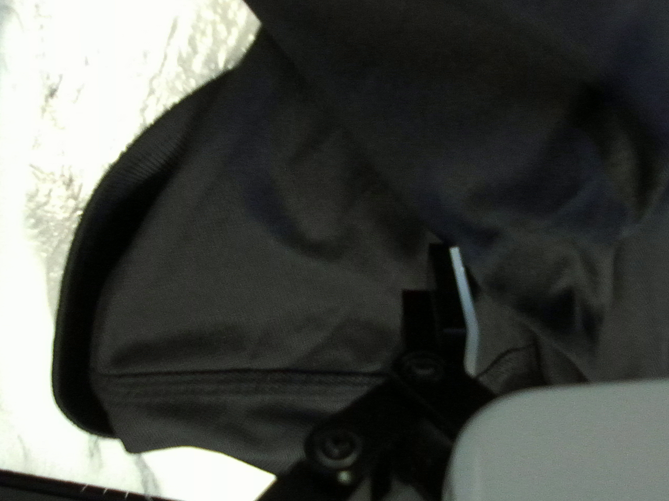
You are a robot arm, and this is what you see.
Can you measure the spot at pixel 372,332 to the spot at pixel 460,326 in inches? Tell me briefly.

They're about 2.6 in apart.

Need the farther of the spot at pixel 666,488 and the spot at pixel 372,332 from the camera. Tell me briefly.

The spot at pixel 372,332.

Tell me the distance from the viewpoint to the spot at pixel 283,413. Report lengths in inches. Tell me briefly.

6.6 in.

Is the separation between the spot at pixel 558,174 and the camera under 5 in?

no

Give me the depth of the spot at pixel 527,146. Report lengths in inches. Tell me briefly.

It's 6.1 in away.

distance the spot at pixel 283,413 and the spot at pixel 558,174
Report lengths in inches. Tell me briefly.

4.4 in

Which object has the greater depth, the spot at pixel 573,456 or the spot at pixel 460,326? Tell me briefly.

The spot at pixel 460,326 is further away.

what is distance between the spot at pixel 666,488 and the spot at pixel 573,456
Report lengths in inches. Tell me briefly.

Close to 0.4 in.

